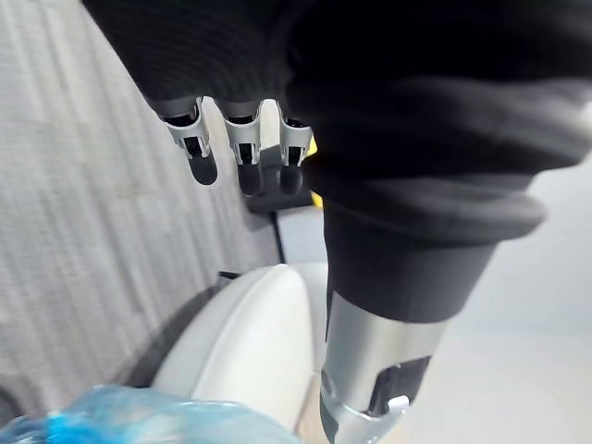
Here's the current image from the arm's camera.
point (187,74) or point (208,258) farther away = point (208,258)
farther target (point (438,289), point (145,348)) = point (145,348)
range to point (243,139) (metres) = 0.14
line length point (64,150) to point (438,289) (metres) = 0.82
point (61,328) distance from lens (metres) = 0.60
